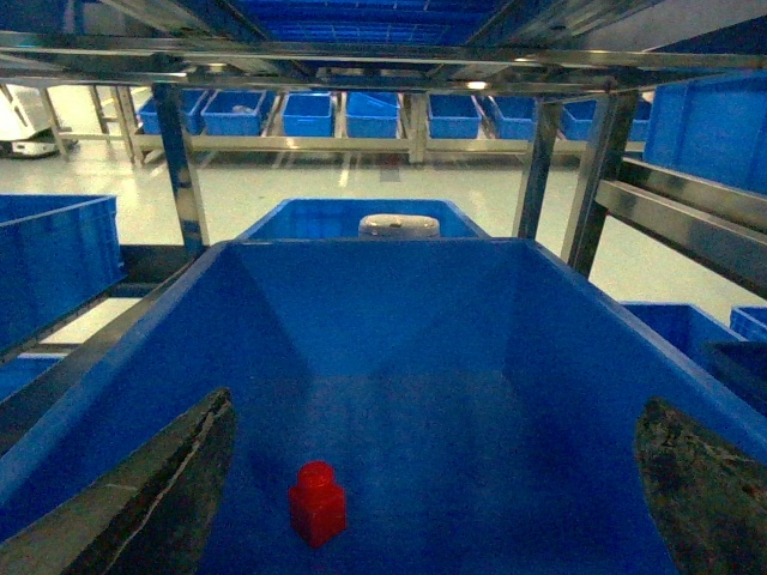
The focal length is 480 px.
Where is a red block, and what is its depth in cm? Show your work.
Position in the image: (318, 500)
Opposite edges: (312, 461), (321, 543)
Span in pixels = √((321 - 312)² + (543 - 461)²) = 82 px
Physical span ≈ 6.2 cm
Depth = focal length · physical span / span in pixels = 480 · 6.2 / 82 = 36.3 cm
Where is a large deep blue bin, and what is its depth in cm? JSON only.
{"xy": [472, 386], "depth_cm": 56.6}
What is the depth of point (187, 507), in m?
0.079
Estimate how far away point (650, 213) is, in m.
0.719
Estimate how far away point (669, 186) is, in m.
0.726
